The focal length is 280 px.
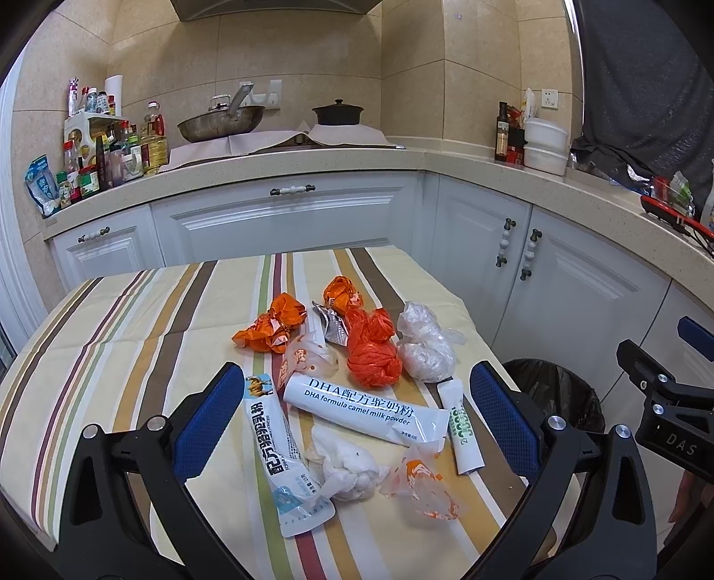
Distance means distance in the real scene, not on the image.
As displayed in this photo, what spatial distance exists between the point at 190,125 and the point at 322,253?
0.653 m

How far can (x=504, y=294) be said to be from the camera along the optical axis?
24.01 inches

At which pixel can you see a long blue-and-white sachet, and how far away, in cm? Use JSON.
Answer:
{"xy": [279, 451], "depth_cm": 15.8}

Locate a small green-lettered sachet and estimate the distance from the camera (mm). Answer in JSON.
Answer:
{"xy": [462, 431], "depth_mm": 190}

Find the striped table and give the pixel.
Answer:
(112,321)

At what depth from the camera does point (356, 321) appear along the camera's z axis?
28.3cm

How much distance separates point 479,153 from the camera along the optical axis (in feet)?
2.905

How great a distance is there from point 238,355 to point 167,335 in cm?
11.6

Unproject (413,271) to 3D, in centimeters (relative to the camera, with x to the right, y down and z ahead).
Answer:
(9.0, -2.8, 44.3)

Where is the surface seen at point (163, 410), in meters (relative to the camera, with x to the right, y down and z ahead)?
(-0.186, 0.116, 0.195)

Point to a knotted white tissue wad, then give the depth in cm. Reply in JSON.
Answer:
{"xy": [346, 473], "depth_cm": 14.0}

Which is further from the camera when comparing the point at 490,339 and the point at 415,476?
the point at 490,339

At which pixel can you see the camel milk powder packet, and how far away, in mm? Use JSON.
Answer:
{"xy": [366, 408], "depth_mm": 195}

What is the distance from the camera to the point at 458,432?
190 millimetres

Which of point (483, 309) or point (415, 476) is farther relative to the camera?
point (483, 309)

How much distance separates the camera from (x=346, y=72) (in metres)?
0.996

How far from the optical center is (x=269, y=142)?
2.101ft

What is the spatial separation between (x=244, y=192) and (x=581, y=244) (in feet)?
2.513

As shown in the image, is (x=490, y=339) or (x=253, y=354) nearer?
(x=253, y=354)

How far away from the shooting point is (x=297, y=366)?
213mm

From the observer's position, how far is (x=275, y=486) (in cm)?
13.9

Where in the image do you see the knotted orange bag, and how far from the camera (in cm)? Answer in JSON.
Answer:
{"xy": [373, 353], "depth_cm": 23.0}

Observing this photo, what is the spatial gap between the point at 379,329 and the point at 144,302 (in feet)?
1.251
